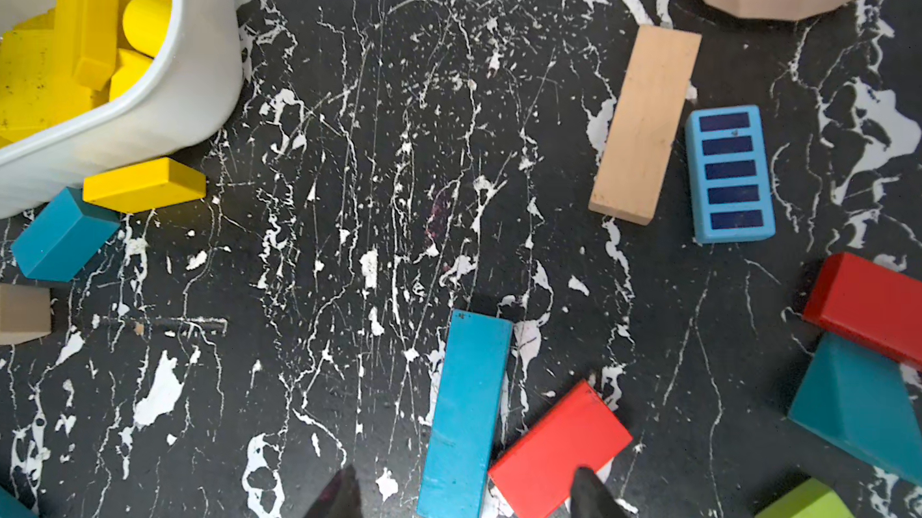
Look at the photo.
**If the column index for the red bar at x=911, y=320 were accidentally copied from the red block at x=554, y=452, would it be too large or too small, with columns numbered left to right?**
too small

**If this photo were mirrored left-to-right, would the teal wedge appear on the left or right of the red block at x=554, y=452?**
left

**Wedging a spacer between the blue bar at x=464, y=419 and the teal wedge, should it be placed just left or right of the blue bar at x=464, y=419 in the image?**
right

**From the camera's view, the blue bar at x=464, y=419 is not on which side of the red bar at x=911, y=320: right or left?**
right

